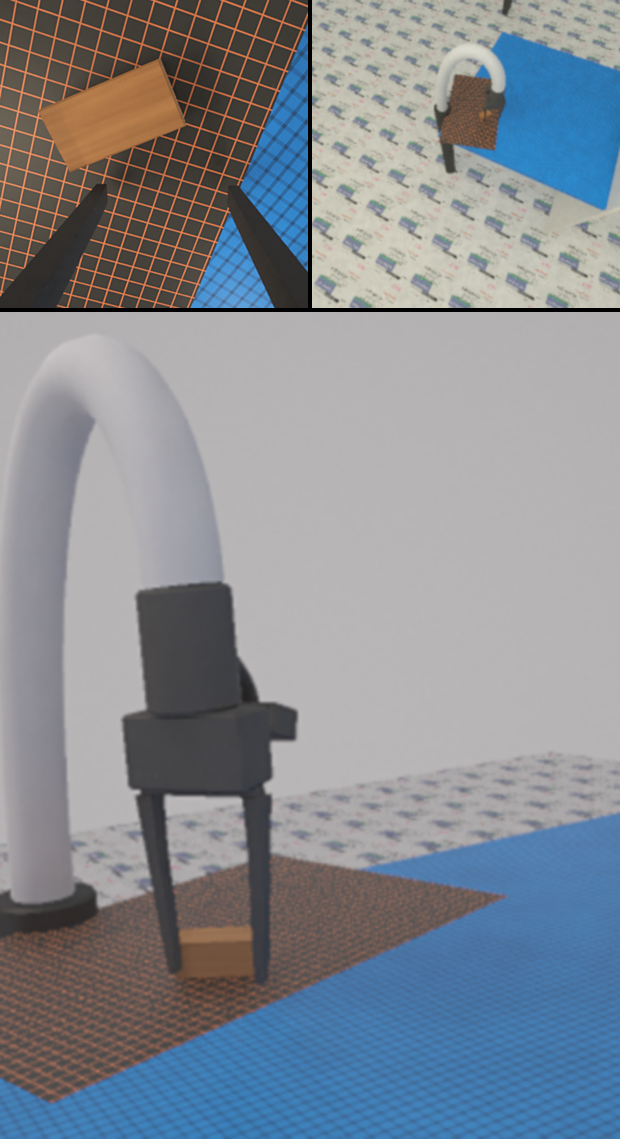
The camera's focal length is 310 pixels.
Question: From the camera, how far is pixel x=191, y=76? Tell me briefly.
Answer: 156 millimeters, roughly.

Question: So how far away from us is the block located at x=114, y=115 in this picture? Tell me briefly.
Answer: Approximately 136 millimeters.

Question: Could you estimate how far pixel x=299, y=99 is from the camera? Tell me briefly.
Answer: Roughly 156 millimeters.

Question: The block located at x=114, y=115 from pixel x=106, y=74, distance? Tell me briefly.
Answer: Somewhere around 32 millimeters.

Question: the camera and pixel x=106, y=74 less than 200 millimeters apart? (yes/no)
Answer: Yes

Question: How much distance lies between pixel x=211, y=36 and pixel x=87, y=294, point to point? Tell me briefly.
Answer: Estimated: 165 millimeters.

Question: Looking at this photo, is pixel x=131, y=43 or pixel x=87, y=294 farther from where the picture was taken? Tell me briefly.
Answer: Probably pixel x=87, y=294.

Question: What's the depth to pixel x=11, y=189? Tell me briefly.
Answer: The camera is 177 millimeters from pixel x=11, y=189.

